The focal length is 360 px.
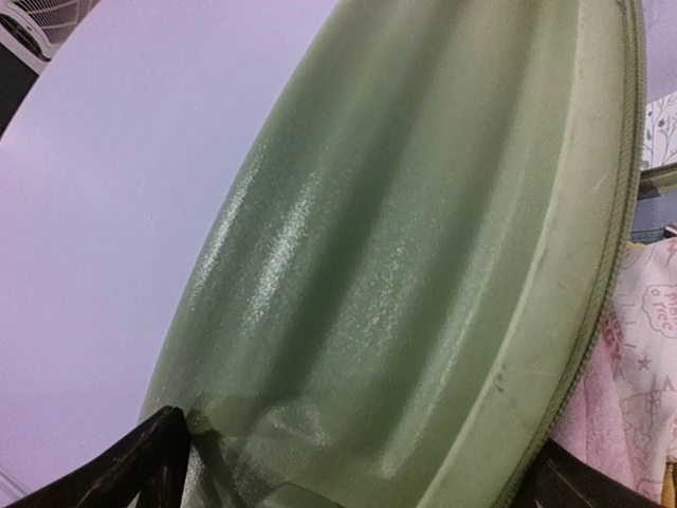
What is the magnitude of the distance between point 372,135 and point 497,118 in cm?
4.5

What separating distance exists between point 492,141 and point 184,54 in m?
0.546

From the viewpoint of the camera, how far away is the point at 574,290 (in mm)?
76

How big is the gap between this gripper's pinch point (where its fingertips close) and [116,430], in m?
0.545

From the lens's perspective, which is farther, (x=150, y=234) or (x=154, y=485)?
(x=150, y=234)

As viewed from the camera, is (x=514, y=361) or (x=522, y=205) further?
(x=522, y=205)

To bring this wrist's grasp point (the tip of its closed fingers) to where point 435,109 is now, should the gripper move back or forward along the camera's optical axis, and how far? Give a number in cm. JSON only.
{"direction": "forward", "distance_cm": 2.7}

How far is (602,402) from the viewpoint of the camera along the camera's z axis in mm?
155

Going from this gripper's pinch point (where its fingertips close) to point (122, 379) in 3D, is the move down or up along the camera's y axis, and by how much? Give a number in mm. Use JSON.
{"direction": "down", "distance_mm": 144}

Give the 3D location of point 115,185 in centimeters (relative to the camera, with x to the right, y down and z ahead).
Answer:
(-32.5, -9.4, 46.2)

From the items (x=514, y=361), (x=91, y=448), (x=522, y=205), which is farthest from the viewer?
(x=91, y=448)

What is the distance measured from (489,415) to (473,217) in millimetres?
56

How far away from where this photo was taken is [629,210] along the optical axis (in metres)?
0.079

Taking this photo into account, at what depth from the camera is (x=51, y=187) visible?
0.445 meters

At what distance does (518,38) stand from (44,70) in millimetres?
711

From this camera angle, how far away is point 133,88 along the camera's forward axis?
0.468 m

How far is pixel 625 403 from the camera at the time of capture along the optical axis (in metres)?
0.144

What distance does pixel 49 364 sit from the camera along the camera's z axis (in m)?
0.434

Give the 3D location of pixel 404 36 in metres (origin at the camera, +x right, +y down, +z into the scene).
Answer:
(0.030, -0.091, 0.134)

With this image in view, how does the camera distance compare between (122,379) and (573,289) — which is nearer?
(573,289)

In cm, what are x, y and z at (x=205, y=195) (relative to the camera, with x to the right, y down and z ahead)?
(-18.2, -7.6, 48.3)

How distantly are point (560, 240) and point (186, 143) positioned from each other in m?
0.507

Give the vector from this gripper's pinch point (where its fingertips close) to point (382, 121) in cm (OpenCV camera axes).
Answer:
(1.6, -9.8, 2.9)

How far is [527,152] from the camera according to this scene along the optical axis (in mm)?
101

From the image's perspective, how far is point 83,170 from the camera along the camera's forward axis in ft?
1.489

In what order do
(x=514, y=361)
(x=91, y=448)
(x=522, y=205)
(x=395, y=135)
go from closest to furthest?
1. (x=514, y=361)
2. (x=522, y=205)
3. (x=395, y=135)
4. (x=91, y=448)

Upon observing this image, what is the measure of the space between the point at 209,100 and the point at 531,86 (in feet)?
1.591
